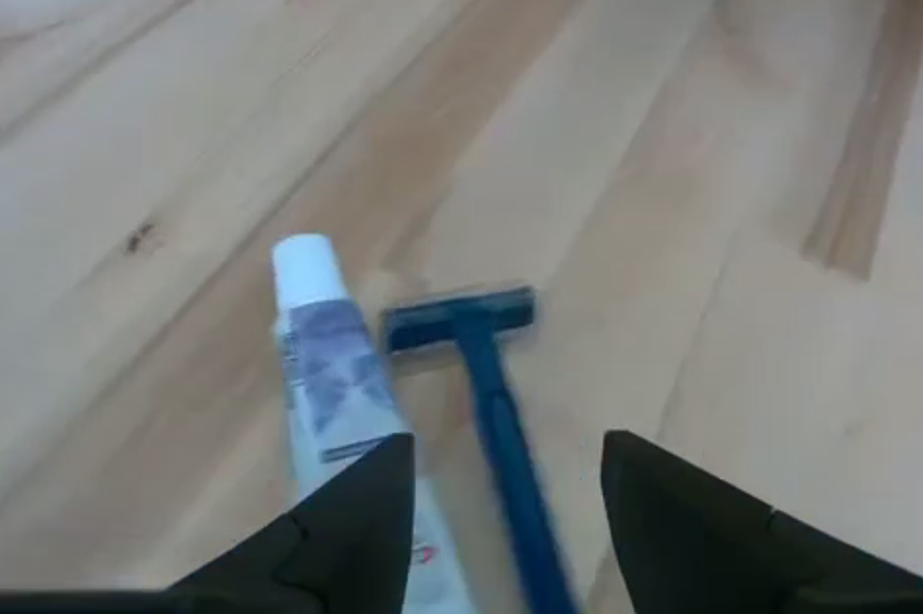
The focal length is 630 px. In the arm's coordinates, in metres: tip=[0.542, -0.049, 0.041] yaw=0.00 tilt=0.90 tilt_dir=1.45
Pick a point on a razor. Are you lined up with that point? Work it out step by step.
Razor: at (500, 435)
Going straight down, the gripper lands at: (475, 515)
Offset right in the picture ≈ 0.005 m
Offset up in the picture ≈ 0.019 m
Picture right, in the arm's axes = (cos(yaw), sin(yaw)) = (cos(0.00), sin(0.00)) = (1.000, 0.000)
Picture up, in the arm's axes = (-sin(yaw), cos(yaw)) = (0.000, 1.000)
Move = offset right × picture right + offset up × picture up = 0.005 × (1.000, 0.000) + 0.019 × (0.000, 1.000) = (0.005, 0.019) m
Goal = tip + move = (0.542, -0.049) + (0.005, 0.019) = (0.547, -0.030) m
Length of the move = √(0.005² + 0.019²) = 0.01965 m
Lined up (within 0.02 m)? 0.01965 < 0.02, so yes
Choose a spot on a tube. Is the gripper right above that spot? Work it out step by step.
Tube: at (342, 410)
Going straight down, the gripper lands at: (475, 515)
Offset right in the picture ≈ -0.032 m
Offset up in the picture ≈ 0.018 m
Picture right, in the arm's axes = (cos(yaw), sin(yaw)) = (cos(0.00), sin(0.00)) = (1.000, 0.000)
Picture up, in the arm's axes = (-sin(yaw), cos(yaw)) = (0.000, 1.000)
Move = offset right × picture right + offset up × picture up = -0.032 × (1.000, 0.000) + 0.018 × (0.000, 1.000) = (-0.032, 0.018) m
Goal = tip + move = (0.542, -0.049) + (-0.032, 0.018) = (0.510, -0.031) m
Length of the move = √((-0.032)² + 0.018²) = 0.037 m
Lined up (within 0.02 m)? 0.037 ≥ 0.02, so no
